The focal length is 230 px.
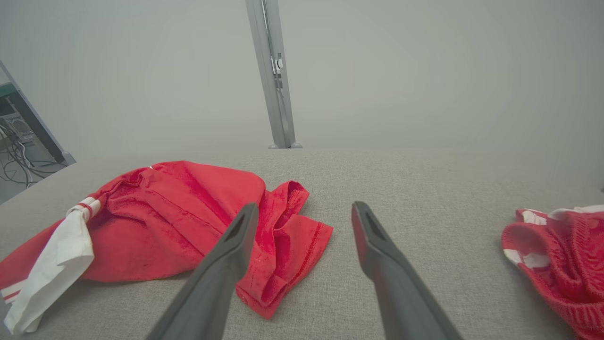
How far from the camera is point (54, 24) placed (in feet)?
2.157

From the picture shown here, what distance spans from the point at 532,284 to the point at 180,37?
84.8cm

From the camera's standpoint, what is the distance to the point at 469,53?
1.732 feet

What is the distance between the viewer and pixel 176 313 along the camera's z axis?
0.057 metres

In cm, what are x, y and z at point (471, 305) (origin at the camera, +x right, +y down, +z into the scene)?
(14.2, 9.7, 18.8)

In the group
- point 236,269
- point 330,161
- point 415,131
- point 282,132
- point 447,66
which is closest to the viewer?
point 236,269

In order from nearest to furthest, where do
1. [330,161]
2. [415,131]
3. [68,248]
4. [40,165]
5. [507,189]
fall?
[68,248], [507,189], [330,161], [415,131], [40,165]

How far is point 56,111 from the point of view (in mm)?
865

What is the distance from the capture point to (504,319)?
0.581 feet

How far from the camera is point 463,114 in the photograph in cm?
61.2

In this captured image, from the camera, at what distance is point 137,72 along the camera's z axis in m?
0.709

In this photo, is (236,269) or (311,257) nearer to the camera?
(236,269)

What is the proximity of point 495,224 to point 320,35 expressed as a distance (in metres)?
0.553

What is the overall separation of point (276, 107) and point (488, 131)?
0.600m

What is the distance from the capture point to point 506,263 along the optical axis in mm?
214

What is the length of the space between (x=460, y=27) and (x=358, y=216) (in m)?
0.649

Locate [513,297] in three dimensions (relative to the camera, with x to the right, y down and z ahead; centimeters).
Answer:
(18.0, 9.2, 18.9)

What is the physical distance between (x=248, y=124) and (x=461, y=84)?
0.600 m

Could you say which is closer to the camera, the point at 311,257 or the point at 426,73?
the point at 311,257

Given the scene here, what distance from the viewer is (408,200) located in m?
0.296

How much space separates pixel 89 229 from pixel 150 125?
2.363 feet

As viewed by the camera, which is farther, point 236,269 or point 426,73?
point 426,73

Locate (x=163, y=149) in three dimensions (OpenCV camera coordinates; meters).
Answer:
(-0.520, -0.150, 0.880)
